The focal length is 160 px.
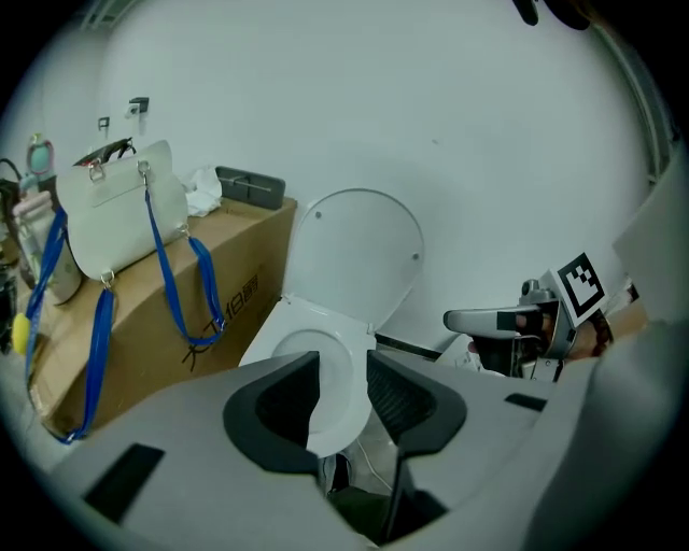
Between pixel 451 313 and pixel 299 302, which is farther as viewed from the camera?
pixel 299 302

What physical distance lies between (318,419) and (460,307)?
846 mm

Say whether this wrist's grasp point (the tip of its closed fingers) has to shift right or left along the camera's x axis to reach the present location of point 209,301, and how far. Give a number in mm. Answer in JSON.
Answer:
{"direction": "left", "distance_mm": 284}

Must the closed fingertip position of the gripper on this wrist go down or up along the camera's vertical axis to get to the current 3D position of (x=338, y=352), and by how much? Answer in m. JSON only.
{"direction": "down", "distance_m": 0.208}

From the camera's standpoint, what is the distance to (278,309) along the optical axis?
493mm

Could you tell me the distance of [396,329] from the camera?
0.946 m

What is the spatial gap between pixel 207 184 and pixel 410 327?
116.9 centimetres

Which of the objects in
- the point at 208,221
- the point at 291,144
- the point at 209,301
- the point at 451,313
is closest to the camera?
the point at 451,313

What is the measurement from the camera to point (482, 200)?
0.487 m

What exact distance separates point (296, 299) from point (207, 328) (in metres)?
0.282

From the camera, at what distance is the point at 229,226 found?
1.152 feet

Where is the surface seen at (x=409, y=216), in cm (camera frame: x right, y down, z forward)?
(16.4, -14.2, 38.1)

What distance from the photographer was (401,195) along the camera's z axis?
0.549 m

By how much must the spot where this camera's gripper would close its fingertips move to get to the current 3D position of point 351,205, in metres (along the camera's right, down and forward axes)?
(0.010, -0.223, 0.275)

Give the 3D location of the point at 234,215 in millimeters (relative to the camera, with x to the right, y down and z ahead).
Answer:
(-316, -166, 402)

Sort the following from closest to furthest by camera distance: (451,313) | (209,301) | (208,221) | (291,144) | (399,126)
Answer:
(451,313)
(209,301)
(208,221)
(399,126)
(291,144)

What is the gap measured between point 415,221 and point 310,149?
460 mm

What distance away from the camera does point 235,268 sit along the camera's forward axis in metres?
0.375

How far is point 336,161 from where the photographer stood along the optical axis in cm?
52.2

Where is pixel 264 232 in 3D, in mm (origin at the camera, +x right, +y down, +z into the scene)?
(-244, -123, 461)

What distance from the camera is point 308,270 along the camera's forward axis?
0.484m

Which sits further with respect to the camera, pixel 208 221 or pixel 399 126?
pixel 399 126

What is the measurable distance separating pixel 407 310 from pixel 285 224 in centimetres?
73.7

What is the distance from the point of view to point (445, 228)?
0.581 m

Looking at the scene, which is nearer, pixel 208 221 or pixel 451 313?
pixel 451 313

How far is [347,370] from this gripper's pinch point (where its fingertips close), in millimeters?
423

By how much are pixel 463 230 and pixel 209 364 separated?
3.277 feet
